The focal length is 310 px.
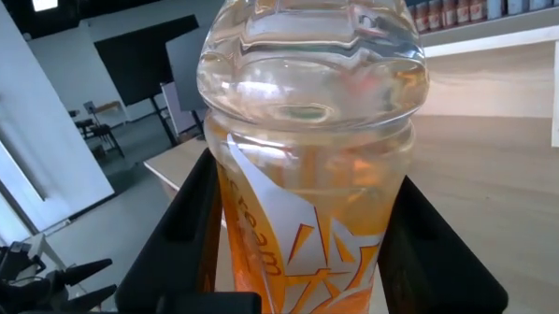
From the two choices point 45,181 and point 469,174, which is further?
point 45,181

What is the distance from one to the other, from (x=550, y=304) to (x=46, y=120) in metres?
3.322

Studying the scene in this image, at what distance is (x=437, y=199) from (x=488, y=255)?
4.59 inches

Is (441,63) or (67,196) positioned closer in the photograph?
(441,63)

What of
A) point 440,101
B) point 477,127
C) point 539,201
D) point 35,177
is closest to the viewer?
point 539,201

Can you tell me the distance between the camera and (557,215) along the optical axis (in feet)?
1.153

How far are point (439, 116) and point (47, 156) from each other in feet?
10.258

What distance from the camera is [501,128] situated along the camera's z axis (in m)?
0.549

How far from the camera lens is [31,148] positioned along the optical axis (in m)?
2.609

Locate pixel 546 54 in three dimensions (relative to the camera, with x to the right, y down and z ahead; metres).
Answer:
(0.413, -0.159, 0.492)

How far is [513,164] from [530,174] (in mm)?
32

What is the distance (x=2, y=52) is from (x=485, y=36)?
3308 millimetres

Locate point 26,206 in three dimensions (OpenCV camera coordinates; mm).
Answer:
(-2213, 430, 2624)

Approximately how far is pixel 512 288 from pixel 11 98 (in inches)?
131.96

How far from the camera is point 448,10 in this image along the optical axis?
1643mm

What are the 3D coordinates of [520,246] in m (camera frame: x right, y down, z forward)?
(0.257, 0.096, 0.334)

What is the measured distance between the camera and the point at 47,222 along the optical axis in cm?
271.5

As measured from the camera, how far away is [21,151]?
2572 millimetres

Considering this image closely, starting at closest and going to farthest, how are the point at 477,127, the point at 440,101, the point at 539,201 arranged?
the point at 539,201 < the point at 477,127 < the point at 440,101

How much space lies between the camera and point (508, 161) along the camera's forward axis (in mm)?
465

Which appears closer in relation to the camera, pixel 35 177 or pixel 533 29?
pixel 533 29

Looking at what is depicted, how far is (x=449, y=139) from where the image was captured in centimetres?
57.9

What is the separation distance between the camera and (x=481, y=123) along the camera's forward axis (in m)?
0.590
